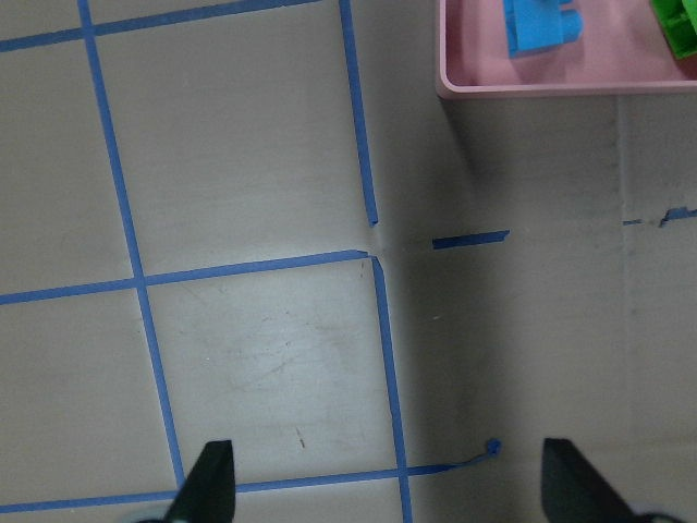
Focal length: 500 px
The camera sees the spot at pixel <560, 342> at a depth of 509 mm.
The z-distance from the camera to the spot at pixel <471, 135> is 477 mm.
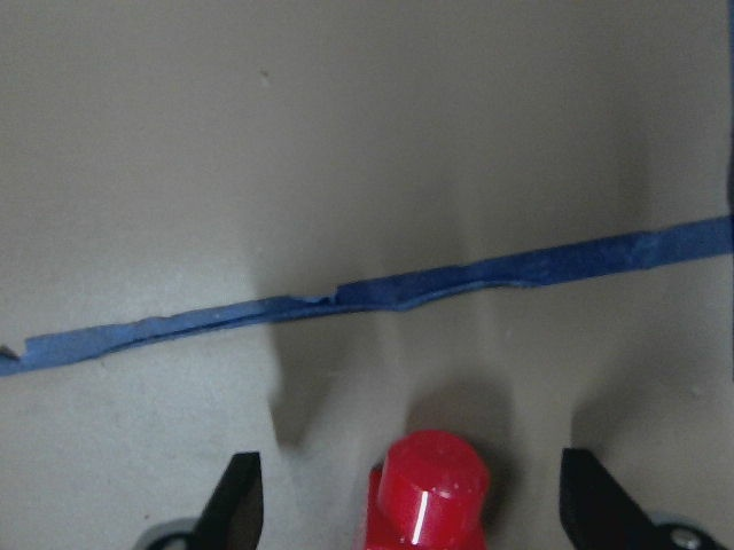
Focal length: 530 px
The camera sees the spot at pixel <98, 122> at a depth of 129 mm.
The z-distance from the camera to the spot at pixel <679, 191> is 129 mm.
